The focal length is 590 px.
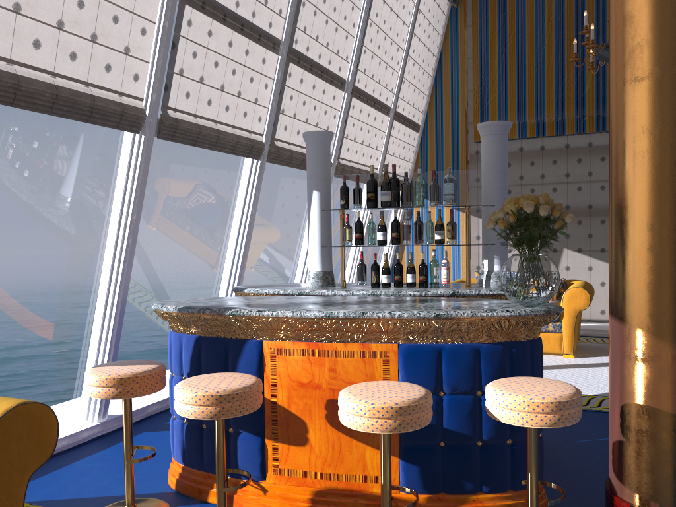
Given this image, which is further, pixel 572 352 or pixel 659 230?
pixel 572 352

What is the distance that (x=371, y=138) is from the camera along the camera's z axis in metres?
7.68

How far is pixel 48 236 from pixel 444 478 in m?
22.9

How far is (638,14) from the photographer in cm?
261

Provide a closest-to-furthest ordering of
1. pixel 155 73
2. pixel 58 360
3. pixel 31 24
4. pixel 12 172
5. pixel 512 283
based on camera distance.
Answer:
pixel 512 283 < pixel 31 24 < pixel 155 73 < pixel 12 172 < pixel 58 360

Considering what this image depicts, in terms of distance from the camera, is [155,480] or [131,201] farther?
[131,201]

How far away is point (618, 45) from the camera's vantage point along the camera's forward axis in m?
2.72

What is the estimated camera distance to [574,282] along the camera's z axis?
7383 mm

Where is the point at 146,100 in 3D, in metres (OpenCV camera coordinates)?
(-1.40, -1.09, 4.01)

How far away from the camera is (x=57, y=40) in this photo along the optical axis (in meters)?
3.29

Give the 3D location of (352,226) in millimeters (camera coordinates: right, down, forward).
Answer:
(16, -239, 4251)

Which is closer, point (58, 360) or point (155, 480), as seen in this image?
point (155, 480)

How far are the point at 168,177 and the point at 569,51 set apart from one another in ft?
66.3

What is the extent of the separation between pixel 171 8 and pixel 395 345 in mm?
2771

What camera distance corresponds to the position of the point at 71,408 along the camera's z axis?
5650mm

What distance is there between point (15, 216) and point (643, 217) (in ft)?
76.4

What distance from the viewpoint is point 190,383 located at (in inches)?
102

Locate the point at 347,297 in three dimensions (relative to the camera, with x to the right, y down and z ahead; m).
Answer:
(-0.02, 0.22, 3.49)

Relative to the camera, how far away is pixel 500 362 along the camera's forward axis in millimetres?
2838

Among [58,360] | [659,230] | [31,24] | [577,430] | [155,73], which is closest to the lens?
[659,230]

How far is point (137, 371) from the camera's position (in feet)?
9.39

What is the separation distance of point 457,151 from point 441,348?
22.5 ft

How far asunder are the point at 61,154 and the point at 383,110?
1906 cm
